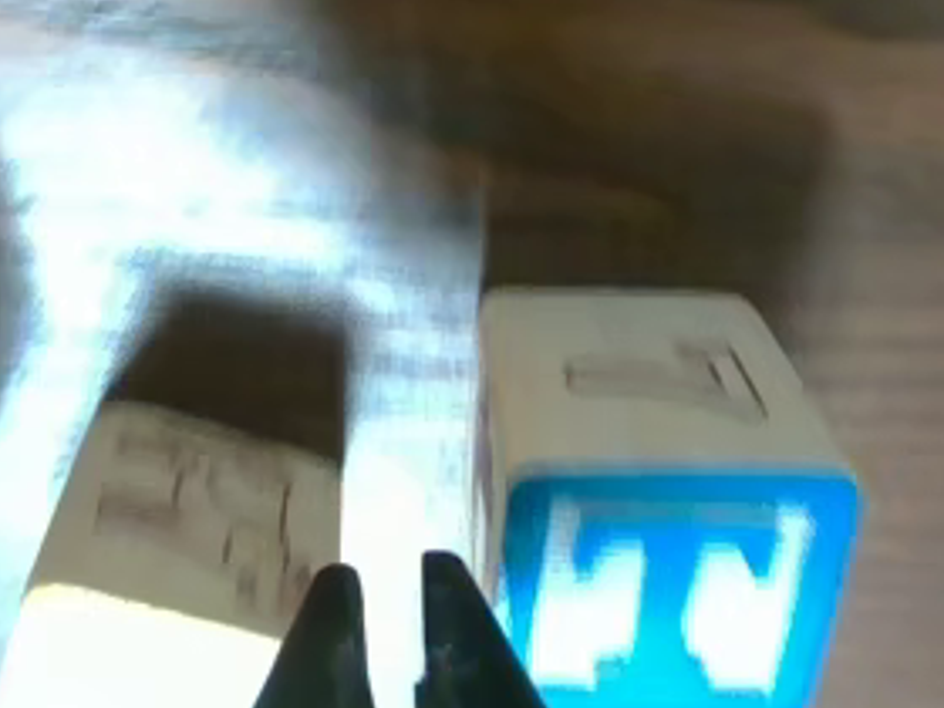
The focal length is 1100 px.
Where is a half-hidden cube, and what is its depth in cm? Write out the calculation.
Position in the image: (675, 517)
Edge pixels: (497, 510), (858, 510)
Size in the image = 858 - 497 = 361 px
True size ≈ 3.0 cm
Distance = focal length × true size / size in the image = 1100 × 3.0 / 361 = 9.1 cm
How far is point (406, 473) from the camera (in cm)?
13.0
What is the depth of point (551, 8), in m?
0.105
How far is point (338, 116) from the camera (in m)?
0.110
